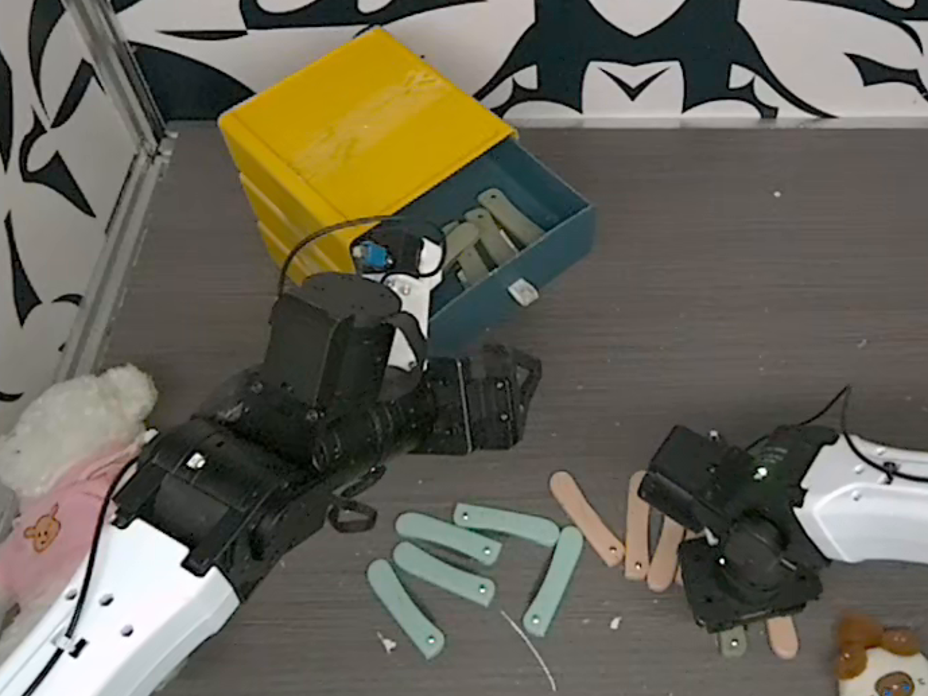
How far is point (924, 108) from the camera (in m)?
1.26
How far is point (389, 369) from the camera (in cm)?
57.4
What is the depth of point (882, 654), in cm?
81.7
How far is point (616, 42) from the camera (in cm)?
117.5
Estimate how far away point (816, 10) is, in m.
1.16
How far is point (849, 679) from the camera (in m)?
0.81
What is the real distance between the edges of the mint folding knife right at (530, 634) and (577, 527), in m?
0.10
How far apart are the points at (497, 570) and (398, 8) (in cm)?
61.4
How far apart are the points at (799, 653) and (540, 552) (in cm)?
23.3
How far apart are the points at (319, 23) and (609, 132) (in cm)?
35.6
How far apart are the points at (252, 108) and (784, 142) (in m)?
0.64
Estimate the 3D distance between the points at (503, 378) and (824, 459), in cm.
20.9
